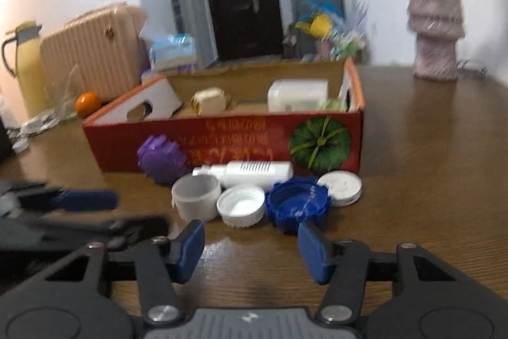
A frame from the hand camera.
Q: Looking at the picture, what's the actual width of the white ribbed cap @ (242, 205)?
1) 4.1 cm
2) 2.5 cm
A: 1
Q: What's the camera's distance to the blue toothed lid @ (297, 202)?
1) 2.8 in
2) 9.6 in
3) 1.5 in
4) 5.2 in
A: 2
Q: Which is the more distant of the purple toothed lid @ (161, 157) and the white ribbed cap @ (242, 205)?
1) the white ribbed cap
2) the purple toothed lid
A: 2
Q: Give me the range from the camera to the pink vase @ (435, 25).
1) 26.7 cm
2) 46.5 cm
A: 2
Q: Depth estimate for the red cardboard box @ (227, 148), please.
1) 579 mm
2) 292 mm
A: 2
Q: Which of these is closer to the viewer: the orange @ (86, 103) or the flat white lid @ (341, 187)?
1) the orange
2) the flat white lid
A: 2
